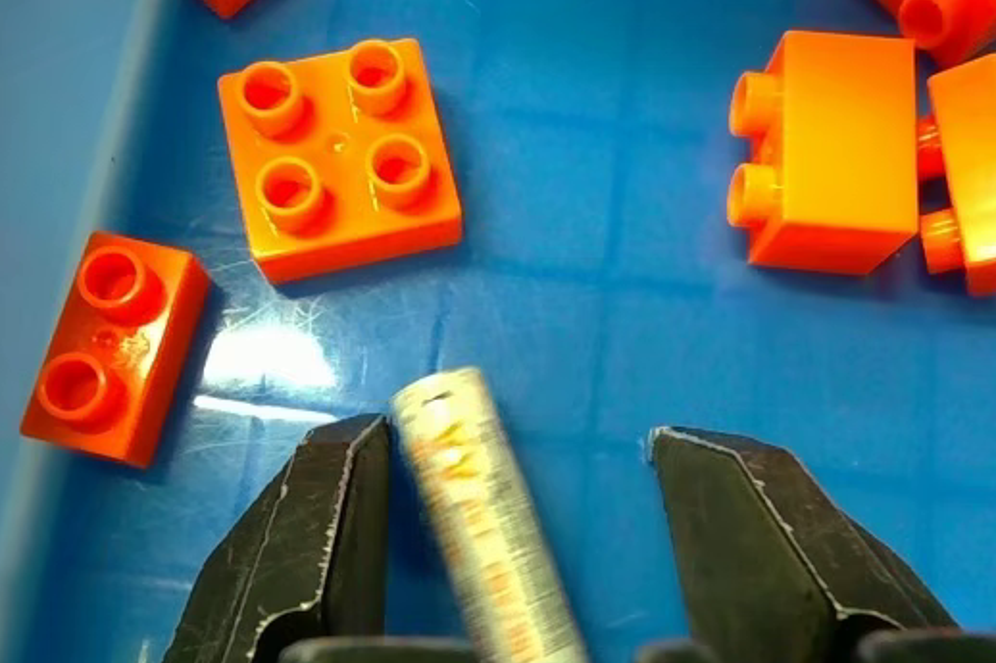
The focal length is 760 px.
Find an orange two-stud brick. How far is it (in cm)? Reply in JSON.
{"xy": [112, 346], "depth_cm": 10.3}
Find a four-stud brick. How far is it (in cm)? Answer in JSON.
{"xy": [339, 156], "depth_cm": 11.1}
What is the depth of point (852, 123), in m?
0.109
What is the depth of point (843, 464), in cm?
11.4
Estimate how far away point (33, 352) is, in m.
0.110
